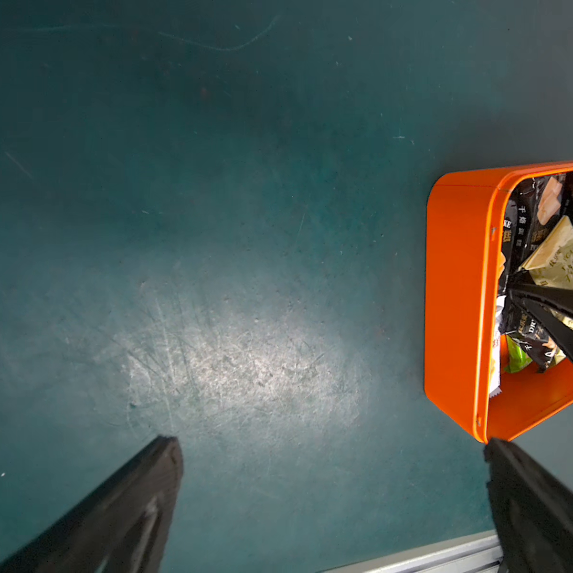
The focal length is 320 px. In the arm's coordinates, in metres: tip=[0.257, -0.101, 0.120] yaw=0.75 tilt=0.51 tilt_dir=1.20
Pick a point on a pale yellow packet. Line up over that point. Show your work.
Pale yellow packet: pixel (562, 265)
Going straight down, the gripper lands at: (251, 326)
Error right in the image ≈ 0.221 m
Error up in the image ≈ 0.021 m
Image right, in the arm's axes = (cos(yaw), sin(yaw)) = (cos(0.75), sin(0.75)) = (0.732, 0.682)
Image up, in the arm's axes = (-sin(yaw), cos(yaw)) = (-0.682, 0.732)
Move = error right × image right + error up × image up = 0.221 × (0.732, 0.682) + 0.021 × (-0.682, 0.732) = (0.147, 0.166) m
Goal = tip + move = (0.257, -0.101) + (0.147, 0.166) = (0.404, 0.065) m
Distance to move = √(0.147² + 0.166²) = 0.222 m
Lined up already (within 0.02 m)? 0.222 ≥ 0.02, so no
